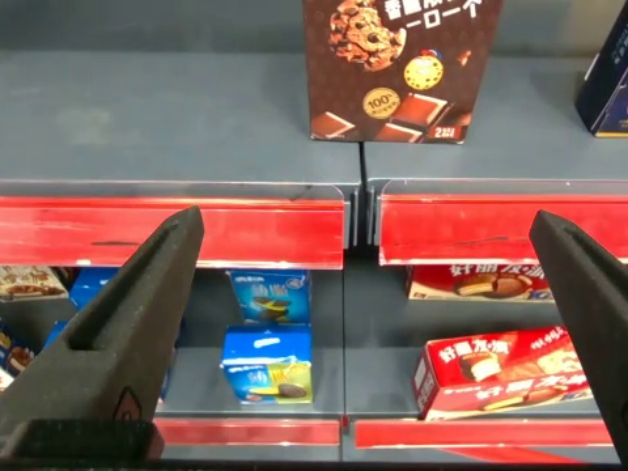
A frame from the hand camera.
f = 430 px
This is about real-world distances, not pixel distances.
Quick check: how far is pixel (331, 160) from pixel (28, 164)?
I'd say 17.5 cm.
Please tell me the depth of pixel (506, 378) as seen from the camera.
The camera is 41.9 cm from pixel (506, 378).
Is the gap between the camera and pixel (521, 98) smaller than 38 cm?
yes
